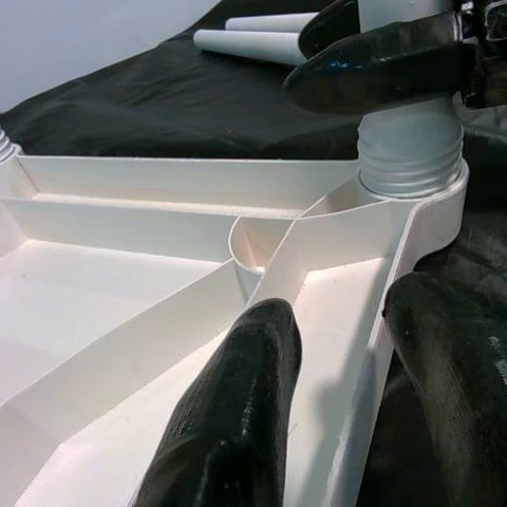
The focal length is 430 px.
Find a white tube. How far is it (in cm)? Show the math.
Pixel: (267, 47)
Endpoints: (248, 57), (250, 32)
Span in the image = √((250 - 248)² + (57 - 32)²) = 25 px
Real span ≈ 2.7 cm
Depth = focal length × real span / span in the image = 430 × 2.7 / 25 = 46.4 cm
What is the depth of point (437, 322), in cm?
7.7
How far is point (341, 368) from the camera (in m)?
0.161
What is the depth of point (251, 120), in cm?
34.8
